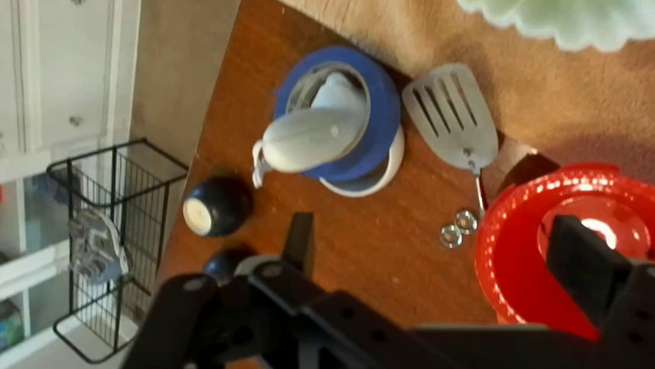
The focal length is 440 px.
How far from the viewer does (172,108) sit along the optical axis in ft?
5.457

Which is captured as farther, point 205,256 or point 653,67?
point 205,256

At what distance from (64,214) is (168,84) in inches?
30.03

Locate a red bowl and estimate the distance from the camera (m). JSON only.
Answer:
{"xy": [520, 248], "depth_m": 0.329}

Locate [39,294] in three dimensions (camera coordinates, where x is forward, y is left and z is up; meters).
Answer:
(1.981, 1.263, -0.481)

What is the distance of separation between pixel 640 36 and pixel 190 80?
4.986ft

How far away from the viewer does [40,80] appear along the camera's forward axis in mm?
1447

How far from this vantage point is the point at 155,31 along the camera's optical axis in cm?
158.0

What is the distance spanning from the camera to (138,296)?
2.038 meters

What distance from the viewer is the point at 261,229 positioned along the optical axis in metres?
0.499

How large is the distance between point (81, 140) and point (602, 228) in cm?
178.8

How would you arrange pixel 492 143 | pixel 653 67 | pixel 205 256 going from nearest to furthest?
pixel 653 67, pixel 492 143, pixel 205 256

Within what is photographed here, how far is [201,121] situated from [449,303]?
1.375 m

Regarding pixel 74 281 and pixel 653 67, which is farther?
pixel 74 281

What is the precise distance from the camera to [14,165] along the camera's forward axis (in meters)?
1.539

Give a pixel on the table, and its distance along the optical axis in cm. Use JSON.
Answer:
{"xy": [379, 255], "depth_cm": 42.4}

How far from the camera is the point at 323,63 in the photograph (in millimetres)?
351

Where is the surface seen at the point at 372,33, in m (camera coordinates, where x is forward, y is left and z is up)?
(0.351, -0.037, 0.122)

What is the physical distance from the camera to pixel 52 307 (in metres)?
2.060
